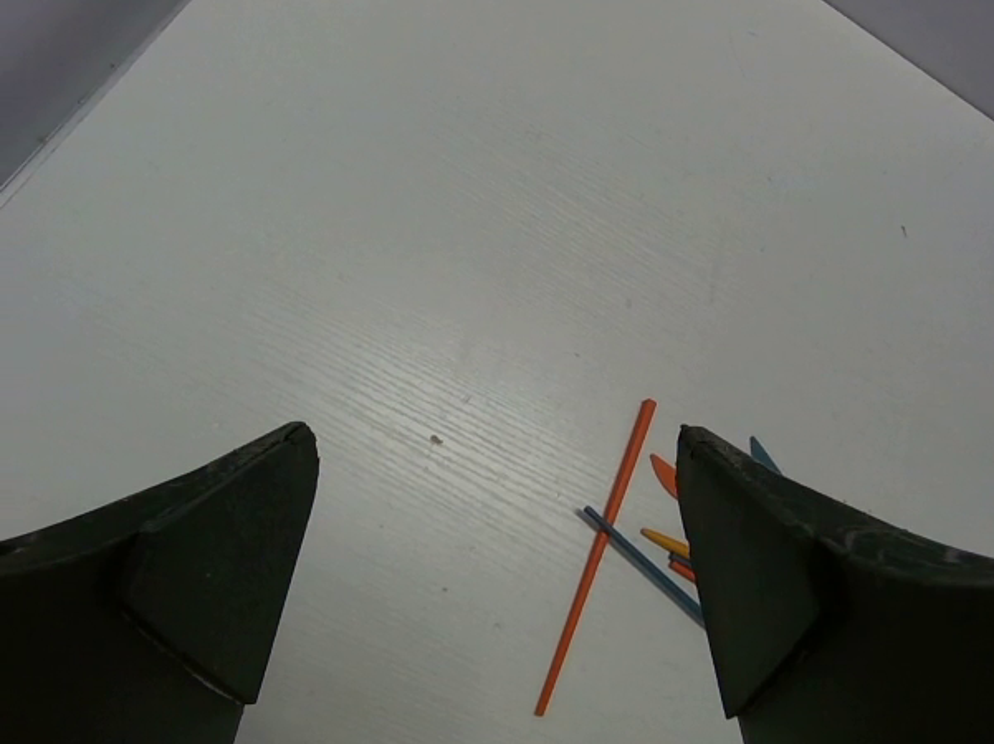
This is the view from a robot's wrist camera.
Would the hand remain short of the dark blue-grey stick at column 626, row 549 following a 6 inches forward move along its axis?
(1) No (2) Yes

(1) No

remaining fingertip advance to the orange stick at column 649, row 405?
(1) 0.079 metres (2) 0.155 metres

(2) 0.155 metres

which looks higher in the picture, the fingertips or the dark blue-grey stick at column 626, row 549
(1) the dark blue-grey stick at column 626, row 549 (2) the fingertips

(2) the fingertips

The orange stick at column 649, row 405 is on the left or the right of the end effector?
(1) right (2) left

(1) right

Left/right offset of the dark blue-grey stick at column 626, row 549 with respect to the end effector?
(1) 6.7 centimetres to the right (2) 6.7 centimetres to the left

(1) 6.7 centimetres to the right

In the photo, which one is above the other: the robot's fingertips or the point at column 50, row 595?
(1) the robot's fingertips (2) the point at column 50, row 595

(1) the robot's fingertips

